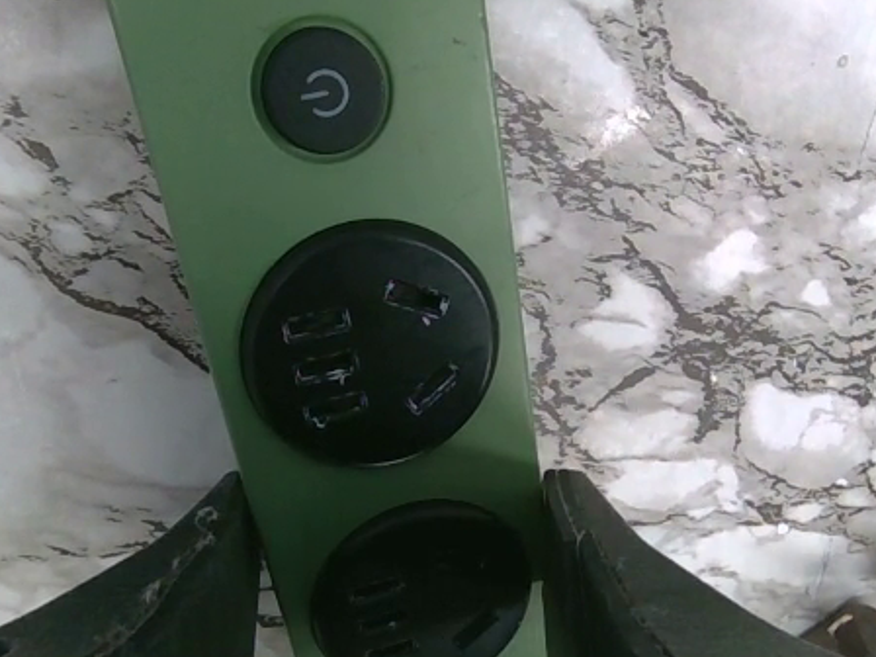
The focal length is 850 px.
whats the distance to the green power strip at pixel (296, 10) from the gripper fingers
(Unit: cm) A rough figure will do. Return JSON. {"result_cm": 8}
whats the distance to the round power button at pixel (319, 75) from the gripper fingers
(Unit: cm) A rough figure will do. Return JSON. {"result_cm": 7}
